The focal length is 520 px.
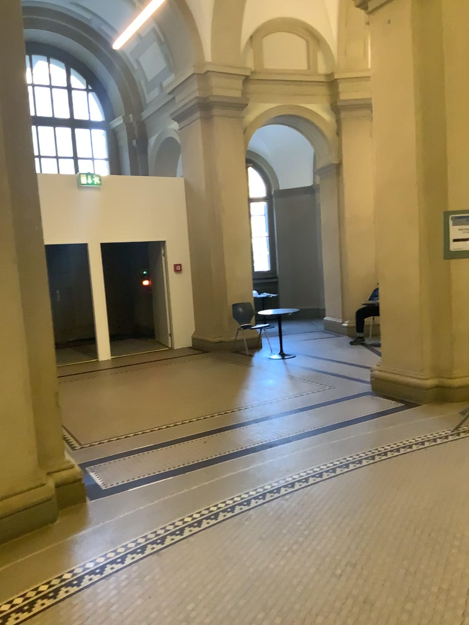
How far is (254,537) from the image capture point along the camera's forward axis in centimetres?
286

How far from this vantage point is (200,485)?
3.57 meters

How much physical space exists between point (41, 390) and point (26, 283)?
693 mm

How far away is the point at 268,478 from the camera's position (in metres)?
3.62

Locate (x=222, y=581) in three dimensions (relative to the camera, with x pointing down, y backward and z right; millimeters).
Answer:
(1322, -2488, -54)

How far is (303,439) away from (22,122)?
3171 millimetres

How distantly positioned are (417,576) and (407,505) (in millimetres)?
702

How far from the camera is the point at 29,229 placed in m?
3.29

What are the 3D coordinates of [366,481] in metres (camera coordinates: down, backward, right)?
(1.18, -3.48, 0.89)

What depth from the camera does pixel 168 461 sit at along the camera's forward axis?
4.03m

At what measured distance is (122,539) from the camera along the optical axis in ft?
9.60

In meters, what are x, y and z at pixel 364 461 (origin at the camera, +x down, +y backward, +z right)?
(1.14, -3.81, 0.96)

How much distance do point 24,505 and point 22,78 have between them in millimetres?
2671

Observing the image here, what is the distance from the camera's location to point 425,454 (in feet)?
12.7

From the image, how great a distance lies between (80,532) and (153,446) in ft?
4.43

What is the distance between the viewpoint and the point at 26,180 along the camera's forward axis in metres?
3.30

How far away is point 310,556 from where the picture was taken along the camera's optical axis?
2645 millimetres
